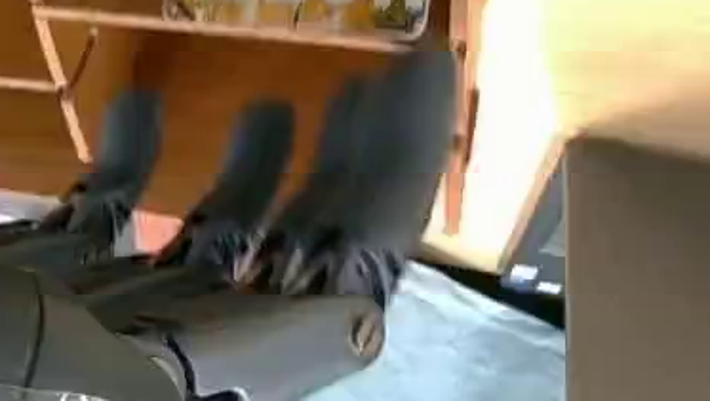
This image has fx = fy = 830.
Order the point at 412,392 and the point at 672,187 by distance to the camera: which is closest?
1. the point at 672,187 2. the point at 412,392
1. the point at 672,187
Tell me: the point at 642,346 or the point at 400,390, which is nearer the camera?
1. the point at 642,346 2. the point at 400,390
1. the point at 642,346
Let me check the distance from the point at 541,325 to the point at 400,390.
1. 11.4 centimeters 2. 40.0 centimeters 3. 21.3 centimeters 4. 6.1 centimeters
1. 11.4 centimeters
how far away is the point at 427,310 from the point at 436,362
1. 7.7 centimeters 2. 3.7 centimeters 3. 1.8 centimeters 4. 15.8 centimeters
2. 3.7 centimeters
what's the real distance the point at 412,392 to the point at 642,346
1. 31.7 centimeters 2. 66.0 centimeters
1. 31.7 centimeters
Compute the depth of the point at 427,310 in camera coordinates.
1. 63.0 centimeters 2. 36.9 centimeters
1. 63.0 centimeters
Let me know the depth of the point at 541,325.
1. 62.6 centimeters 2. 129.6 centimeters
1. 62.6 centimeters
